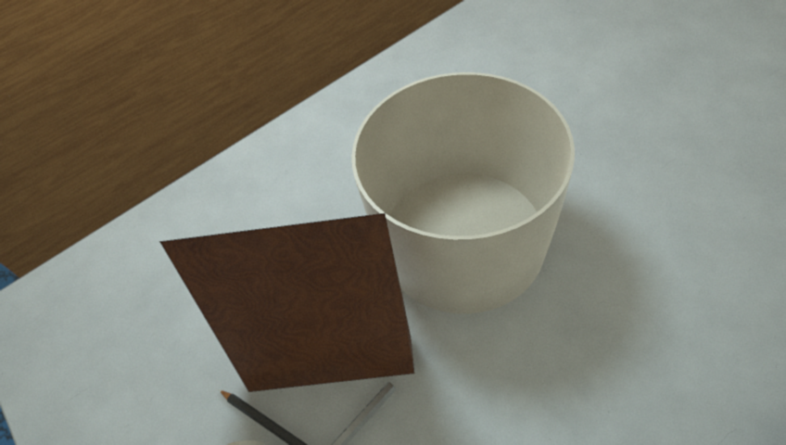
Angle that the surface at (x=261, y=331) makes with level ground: 80°
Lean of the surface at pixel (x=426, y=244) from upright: 2°
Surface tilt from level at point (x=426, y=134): 86°
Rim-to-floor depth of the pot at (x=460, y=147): 12.2 cm
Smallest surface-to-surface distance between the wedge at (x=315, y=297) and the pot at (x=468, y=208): 2.4 cm
